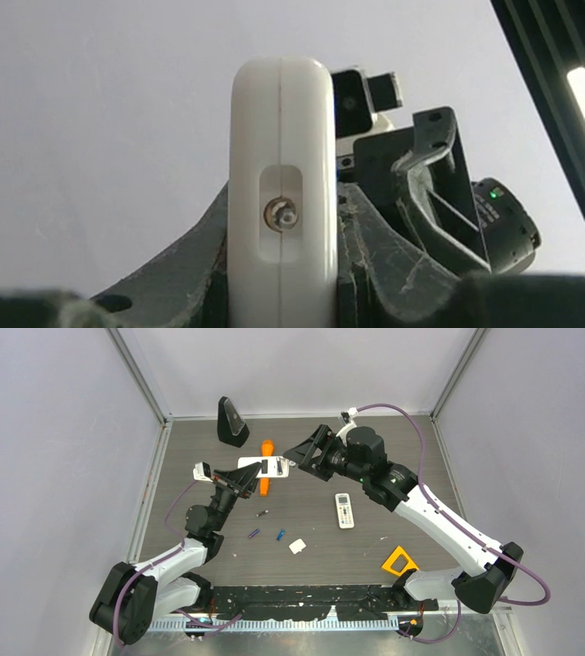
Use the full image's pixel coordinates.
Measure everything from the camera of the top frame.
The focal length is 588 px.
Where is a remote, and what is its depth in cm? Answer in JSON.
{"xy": [281, 241], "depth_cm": 8.7}
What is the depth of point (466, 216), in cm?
29.1
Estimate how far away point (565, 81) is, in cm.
266.5
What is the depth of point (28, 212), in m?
0.776
